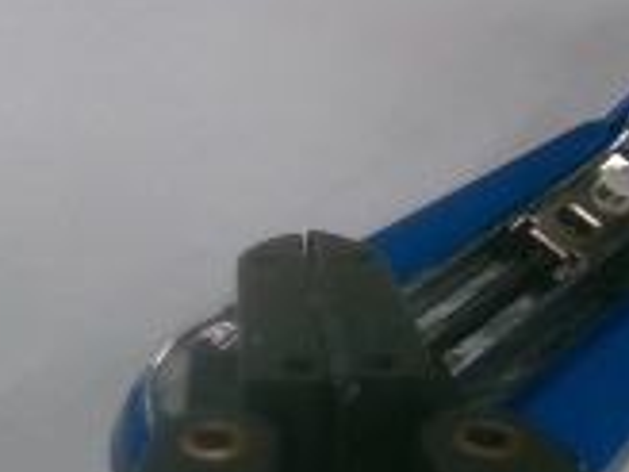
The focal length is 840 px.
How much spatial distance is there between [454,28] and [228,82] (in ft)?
0.227

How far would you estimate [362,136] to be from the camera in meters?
0.195

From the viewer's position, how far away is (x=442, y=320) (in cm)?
10.9

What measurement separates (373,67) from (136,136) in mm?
66

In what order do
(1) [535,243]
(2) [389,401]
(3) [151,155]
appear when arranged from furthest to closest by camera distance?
(3) [151,155], (1) [535,243], (2) [389,401]

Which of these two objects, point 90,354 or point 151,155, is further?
point 151,155

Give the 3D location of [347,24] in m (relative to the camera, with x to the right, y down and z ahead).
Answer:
(0.008, -0.056, 0.227)

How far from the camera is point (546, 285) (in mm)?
125

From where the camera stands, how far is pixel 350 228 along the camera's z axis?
174 mm

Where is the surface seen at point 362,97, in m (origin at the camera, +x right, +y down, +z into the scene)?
(0.011, -0.033, 0.205)

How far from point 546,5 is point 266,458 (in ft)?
0.693

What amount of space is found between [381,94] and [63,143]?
0.078 meters

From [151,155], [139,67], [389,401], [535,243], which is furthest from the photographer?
[139,67]

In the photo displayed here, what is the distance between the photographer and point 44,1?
215 millimetres

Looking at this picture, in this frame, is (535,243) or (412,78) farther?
(412,78)

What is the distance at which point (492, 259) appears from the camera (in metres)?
0.125

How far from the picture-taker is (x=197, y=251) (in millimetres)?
162

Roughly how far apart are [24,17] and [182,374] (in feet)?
0.469

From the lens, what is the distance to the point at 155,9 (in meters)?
0.220

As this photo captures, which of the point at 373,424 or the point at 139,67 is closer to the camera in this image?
the point at 373,424

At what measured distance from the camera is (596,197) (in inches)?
5.61

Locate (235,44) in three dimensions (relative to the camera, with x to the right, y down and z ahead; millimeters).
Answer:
(-21, -49, 214)

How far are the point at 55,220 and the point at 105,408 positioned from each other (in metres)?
0.045
